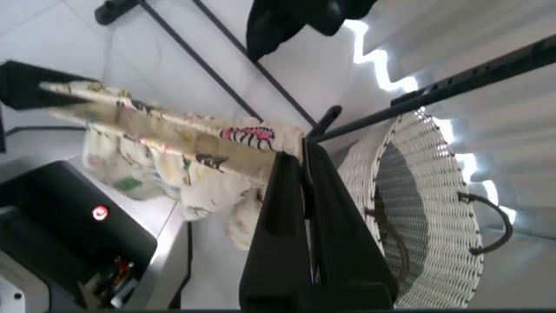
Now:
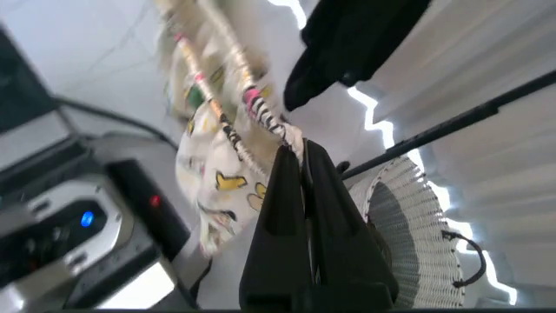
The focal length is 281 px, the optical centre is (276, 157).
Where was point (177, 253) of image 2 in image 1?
[146, 268]
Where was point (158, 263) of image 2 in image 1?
out of view
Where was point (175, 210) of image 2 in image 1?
[132, 218]
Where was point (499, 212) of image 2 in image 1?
[509, 146]
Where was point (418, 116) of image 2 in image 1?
[420, 41]
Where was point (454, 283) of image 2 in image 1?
[471, 249]
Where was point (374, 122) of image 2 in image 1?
[365, 52]
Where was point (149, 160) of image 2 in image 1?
[82, 158]
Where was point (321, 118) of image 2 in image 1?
[303, 56]
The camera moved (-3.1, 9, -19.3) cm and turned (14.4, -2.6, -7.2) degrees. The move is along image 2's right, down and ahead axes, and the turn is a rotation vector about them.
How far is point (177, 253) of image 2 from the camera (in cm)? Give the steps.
Match in image 1: (146, 268)
Lens distortion: small
Corrected for the turn = (146, 268) rotated by (-14.4, 2.6, 7.2) degrees = (126, 337)
Parallax in y = 337 − 253 = 84 px
Pixels from centre = 337 − 157 = 180 px
Depth = (focal length × move down − pixels from centre × move ahead) ÷ parallax = (281 × 9 − 180 × (-19.3)) ÷ 84 = (2529 − (-3474)) ÷ 84 = 6003 ÷ 84 = 71.5 cm
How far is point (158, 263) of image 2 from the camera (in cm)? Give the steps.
Match in image 1: out of view, so can't triangulate
Estimated depth ≈ 46.4 cm
